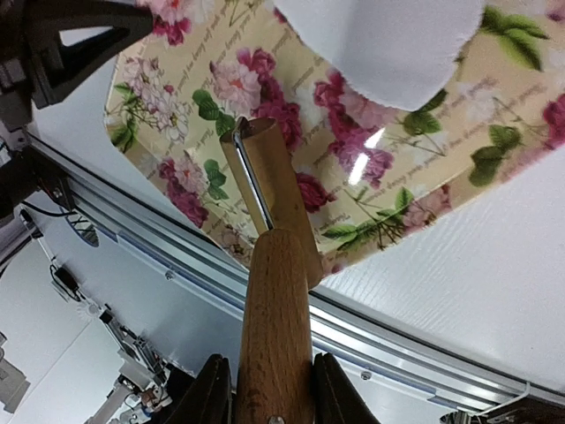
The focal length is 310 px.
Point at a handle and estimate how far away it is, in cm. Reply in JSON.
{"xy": [275, 358], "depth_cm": 8.1}
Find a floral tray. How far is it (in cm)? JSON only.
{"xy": [381, 171], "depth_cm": 16.4}
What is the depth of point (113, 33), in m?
0.147
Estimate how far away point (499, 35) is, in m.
0.094
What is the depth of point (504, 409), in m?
0.236
